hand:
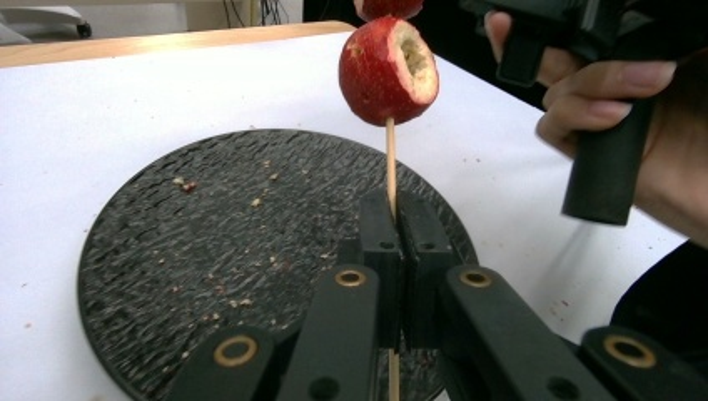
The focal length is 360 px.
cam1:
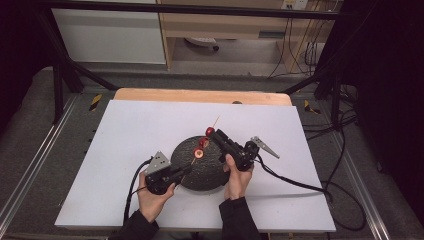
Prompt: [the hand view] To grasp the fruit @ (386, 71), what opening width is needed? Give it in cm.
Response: ~2.6 cm

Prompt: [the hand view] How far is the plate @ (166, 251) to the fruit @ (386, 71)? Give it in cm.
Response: ~15.5 cm

